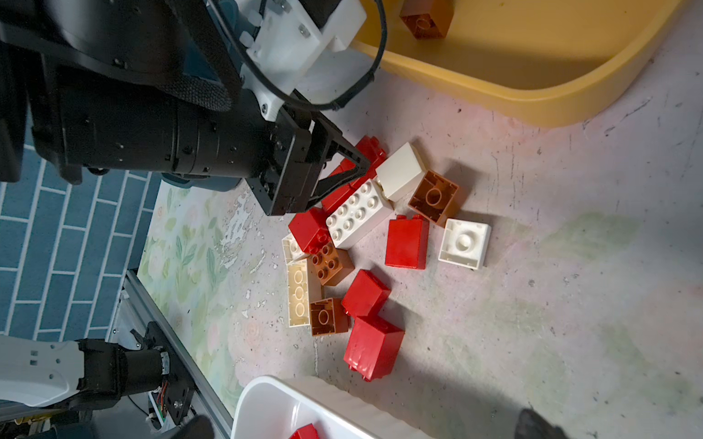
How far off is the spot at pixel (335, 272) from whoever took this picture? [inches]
11.9 in
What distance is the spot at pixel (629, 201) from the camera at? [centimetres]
18.8 cm
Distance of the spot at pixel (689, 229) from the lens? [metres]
0.170 m
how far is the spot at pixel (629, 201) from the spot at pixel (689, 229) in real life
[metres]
0.030 m
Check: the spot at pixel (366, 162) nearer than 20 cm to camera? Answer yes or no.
No
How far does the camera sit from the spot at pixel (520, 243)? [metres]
0.220 m
